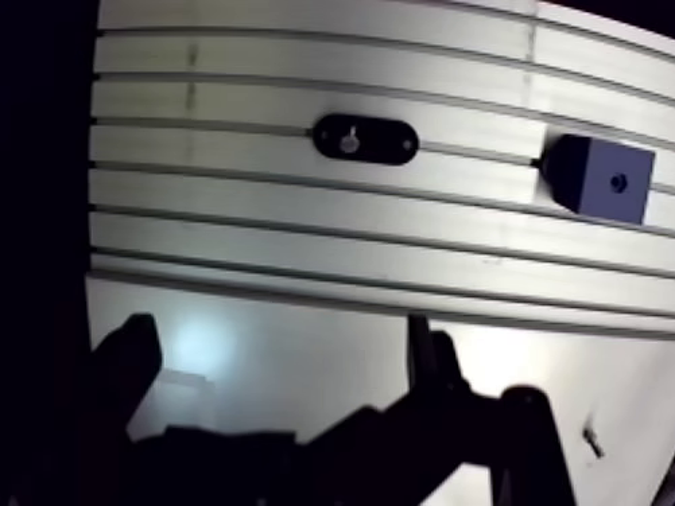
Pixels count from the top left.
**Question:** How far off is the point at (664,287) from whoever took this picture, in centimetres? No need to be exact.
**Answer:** About 53 centimetres.

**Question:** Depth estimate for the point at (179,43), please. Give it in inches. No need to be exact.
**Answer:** About 19 inches.

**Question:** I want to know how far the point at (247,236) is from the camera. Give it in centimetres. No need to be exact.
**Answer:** About 54 centimetres.

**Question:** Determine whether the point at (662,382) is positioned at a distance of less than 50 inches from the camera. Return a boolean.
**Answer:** True

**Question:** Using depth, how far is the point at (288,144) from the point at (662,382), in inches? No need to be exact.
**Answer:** About 21 inches.

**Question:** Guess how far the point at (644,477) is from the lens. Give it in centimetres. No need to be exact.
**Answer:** About 59 centimetres.

